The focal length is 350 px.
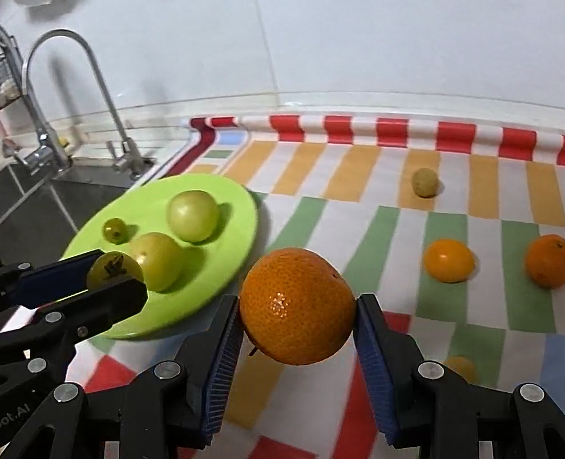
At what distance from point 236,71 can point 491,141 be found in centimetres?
33.5

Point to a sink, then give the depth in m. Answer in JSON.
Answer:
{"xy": [7, 216], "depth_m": 0.559}

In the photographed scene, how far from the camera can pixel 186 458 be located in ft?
0.602

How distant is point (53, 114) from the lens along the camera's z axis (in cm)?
69.3

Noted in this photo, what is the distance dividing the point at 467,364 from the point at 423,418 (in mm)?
136

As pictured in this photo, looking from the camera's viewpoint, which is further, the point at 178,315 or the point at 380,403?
the point at 178,315

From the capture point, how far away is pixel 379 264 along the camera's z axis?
10.71 inches

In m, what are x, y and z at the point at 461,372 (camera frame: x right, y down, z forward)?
(0.100, 0.082, 0.169)

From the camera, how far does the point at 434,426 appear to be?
59 millimetres

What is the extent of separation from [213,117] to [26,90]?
26.5cm

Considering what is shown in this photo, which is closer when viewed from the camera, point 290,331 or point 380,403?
point 380,403

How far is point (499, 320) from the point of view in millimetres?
207

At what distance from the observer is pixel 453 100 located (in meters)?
0.344

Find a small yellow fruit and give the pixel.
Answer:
[461, 369]

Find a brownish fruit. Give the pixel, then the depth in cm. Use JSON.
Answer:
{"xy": [425, 181], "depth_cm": 30.7}

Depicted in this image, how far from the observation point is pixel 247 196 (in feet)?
1.132

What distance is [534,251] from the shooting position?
0.697 feet

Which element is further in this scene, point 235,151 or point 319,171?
point 235,151

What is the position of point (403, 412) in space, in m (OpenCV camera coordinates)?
(0.026, 0.041, 0.068)

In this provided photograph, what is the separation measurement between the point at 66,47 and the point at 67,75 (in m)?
0.067
